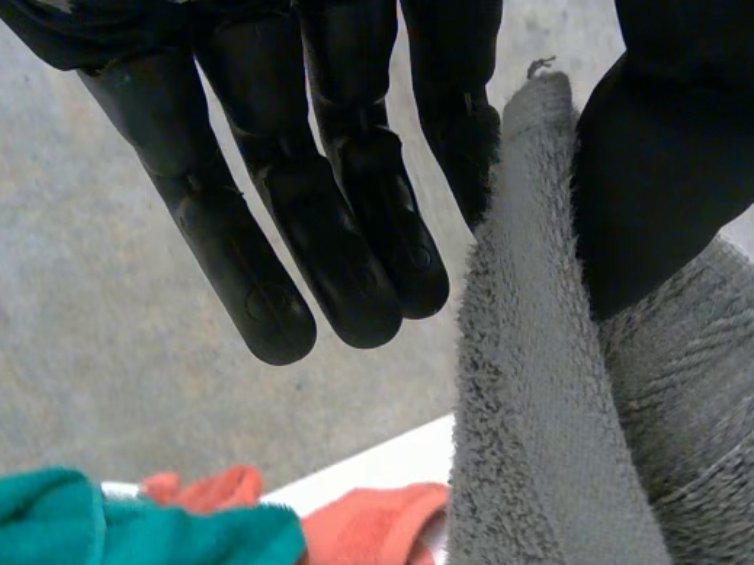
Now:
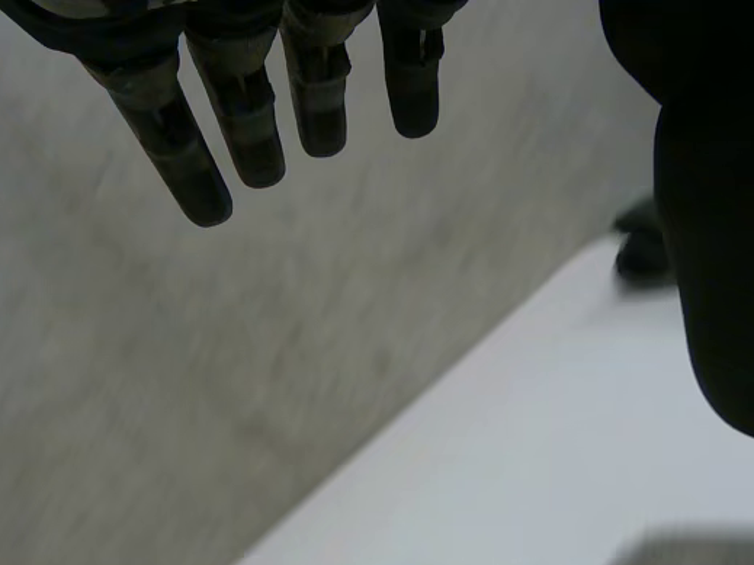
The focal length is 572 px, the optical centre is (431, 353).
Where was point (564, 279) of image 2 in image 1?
out of view
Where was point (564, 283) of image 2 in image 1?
out of view
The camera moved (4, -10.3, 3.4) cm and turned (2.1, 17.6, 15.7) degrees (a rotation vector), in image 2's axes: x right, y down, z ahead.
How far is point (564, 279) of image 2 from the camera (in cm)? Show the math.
Match in image 1: out of view, so can't triangulate
Estimated depth ≈ 87.3 cm
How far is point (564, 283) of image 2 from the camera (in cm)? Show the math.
Match in image 1: out of view, so can't triangulate
Estimated depth ≈ 85.1 cm
